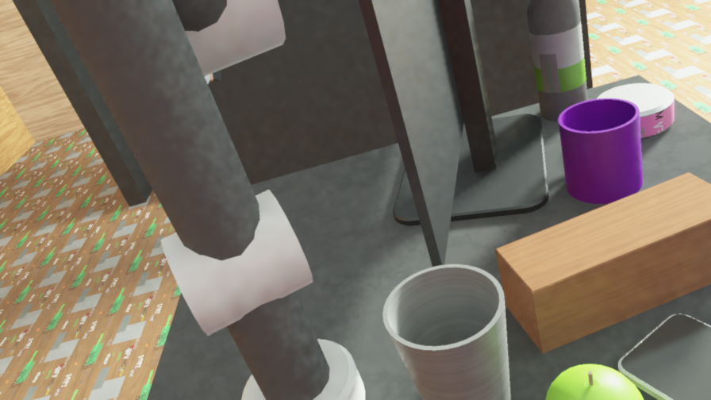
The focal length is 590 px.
Has the mug near column 601, row 153 got more than 40 centimetres of space between it and the camera? Write 1 for yes and 0 for no.
1
Has the block near column 609, row 263 got more than 20 centimetres of space between it and the camera? Write 1 for yes and 0 for no.
1
Has the monitor near column 435, row 113 got more than 23 centimetres of space between it and the camera? Write 1 for yes and 0 for no.
1
Has the spot at column 164, row 15 got more than 20 centimetres of space between it and the camera? Write 1 for yes and 0 for no.
1
